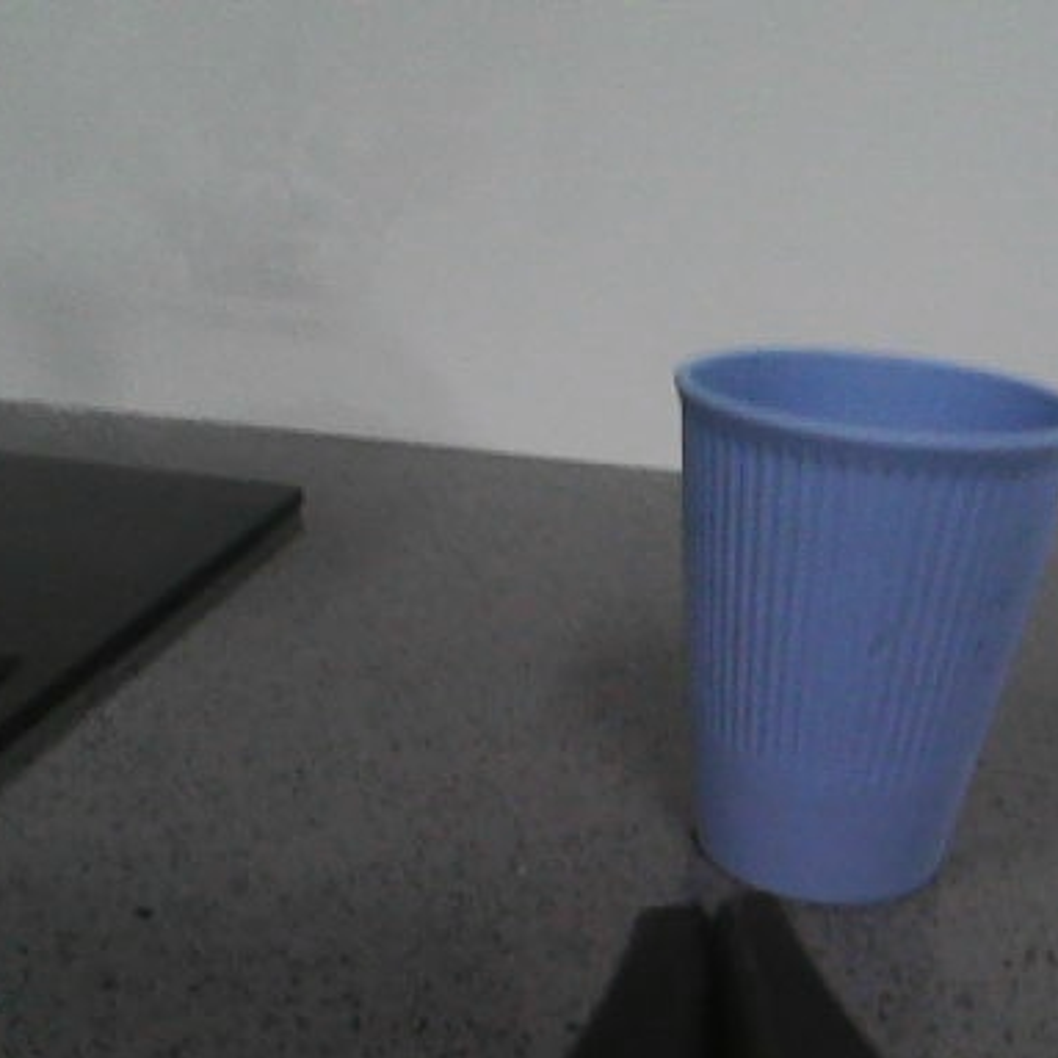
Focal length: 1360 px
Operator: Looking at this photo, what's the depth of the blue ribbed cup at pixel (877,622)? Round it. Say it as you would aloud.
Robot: Twenty-four centimetres.
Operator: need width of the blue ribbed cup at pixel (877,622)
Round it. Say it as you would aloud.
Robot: Six centimetres.
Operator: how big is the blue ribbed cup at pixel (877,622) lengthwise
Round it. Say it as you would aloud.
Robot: Twelve centimetres.
